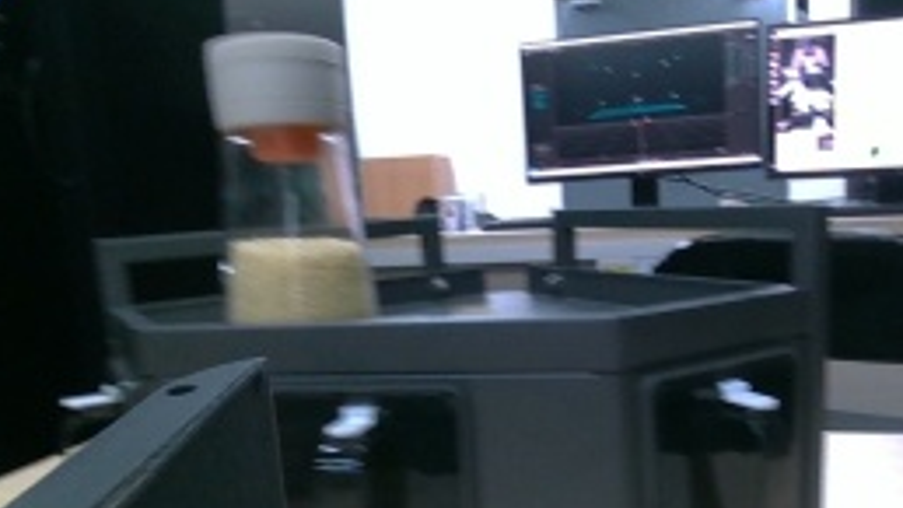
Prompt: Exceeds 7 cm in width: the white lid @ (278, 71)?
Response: no

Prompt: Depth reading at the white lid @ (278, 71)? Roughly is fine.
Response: 32 cm

